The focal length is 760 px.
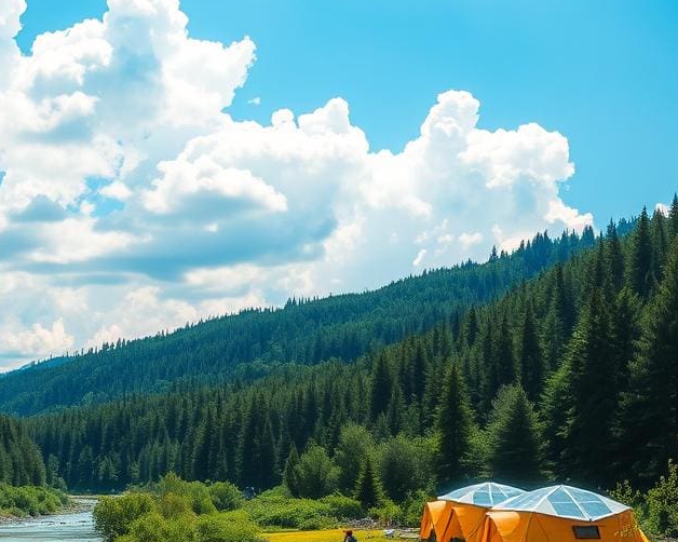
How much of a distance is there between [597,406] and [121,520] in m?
36.7

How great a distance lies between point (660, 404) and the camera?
51.7 metres

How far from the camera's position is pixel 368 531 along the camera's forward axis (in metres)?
56.6

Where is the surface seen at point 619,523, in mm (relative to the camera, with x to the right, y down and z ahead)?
(10931, 9921, 30283)

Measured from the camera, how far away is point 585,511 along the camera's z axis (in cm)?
3026

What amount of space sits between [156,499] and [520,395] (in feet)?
101

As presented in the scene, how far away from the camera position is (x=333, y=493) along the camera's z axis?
3005 inches

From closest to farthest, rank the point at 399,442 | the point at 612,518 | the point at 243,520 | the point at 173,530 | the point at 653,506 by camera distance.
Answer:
the point at 653,506 < the point at 612,518 < the point at 173,530 < the point at 243,520 < the point at 399,442

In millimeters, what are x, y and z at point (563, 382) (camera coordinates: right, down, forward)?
(17536, 8899, 61239)

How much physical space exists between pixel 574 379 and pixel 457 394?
1188 centimetres

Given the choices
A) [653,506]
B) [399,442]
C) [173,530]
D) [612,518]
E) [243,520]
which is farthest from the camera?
[399,442]

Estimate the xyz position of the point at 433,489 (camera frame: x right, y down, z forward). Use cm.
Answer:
(818, 1910, 6606)

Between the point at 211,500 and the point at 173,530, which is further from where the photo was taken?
the point at 211,500

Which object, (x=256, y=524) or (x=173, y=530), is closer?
(x=173, y=530)

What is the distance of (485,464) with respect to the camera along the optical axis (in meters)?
62.8

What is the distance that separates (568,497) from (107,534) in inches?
1609

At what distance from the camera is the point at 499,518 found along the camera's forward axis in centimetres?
3203

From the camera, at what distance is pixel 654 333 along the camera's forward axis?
5324 centimetres

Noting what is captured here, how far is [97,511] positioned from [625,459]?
39.6 m

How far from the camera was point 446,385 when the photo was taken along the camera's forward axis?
226 feet

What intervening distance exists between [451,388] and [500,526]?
120ft

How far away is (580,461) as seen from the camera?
5705cm

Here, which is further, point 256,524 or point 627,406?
point 256,524
